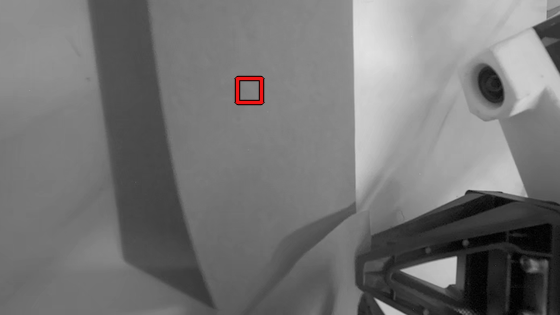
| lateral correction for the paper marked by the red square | left |
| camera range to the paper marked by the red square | 8.3 centimeters |
